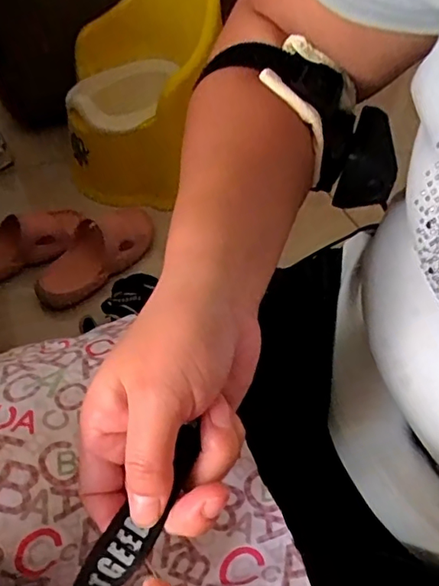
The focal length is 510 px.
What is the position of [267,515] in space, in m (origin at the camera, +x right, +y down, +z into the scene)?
(0.024, 0.115, 0.255)

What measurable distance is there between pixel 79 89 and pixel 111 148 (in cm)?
12.3

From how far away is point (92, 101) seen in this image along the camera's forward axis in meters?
0.980

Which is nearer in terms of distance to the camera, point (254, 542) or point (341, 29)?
point (254, 542)

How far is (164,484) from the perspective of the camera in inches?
7.41

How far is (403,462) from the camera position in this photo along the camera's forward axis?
0.282m

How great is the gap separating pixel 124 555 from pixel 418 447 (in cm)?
17.5

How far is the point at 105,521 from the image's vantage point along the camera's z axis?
7.76 inches

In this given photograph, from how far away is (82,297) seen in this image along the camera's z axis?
2.818 ft

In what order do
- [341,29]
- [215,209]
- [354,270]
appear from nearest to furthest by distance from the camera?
[215,209] < [341,29] < [354,270]

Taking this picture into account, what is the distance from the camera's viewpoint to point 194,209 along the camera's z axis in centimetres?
24.8

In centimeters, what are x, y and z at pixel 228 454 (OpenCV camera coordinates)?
(0.3, 6.6, 20.0)

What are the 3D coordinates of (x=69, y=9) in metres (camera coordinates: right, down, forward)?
(-0.350, -0.636, 1.206)

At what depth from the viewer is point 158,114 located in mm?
997

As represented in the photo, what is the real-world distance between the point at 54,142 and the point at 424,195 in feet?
3.447

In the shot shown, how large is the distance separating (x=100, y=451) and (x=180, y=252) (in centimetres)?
9.4

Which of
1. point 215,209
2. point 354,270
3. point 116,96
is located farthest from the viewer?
point 116,96

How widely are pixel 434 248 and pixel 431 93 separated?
0.058 meters

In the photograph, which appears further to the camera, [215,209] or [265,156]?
[265,156]

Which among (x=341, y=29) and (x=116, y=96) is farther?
(x=116, y=96)

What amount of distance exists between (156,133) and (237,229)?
843 millimetres

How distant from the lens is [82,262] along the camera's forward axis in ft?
2.968

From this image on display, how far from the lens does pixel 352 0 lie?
0.267 metres
